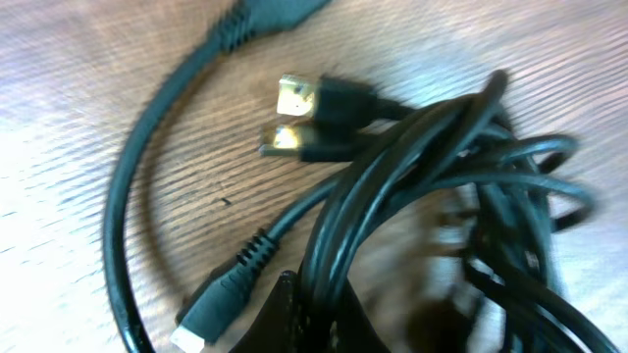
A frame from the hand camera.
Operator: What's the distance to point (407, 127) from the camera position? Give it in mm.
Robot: roughly 88 mm
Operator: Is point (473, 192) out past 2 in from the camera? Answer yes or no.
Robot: yes
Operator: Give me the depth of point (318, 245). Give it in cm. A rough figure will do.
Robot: roughly 8 cm
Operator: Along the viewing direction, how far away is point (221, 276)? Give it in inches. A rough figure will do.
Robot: roughly 4 in
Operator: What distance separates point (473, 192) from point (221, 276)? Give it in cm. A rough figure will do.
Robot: roughly 11 cm
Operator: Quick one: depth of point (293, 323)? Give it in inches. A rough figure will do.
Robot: roughly 3 in
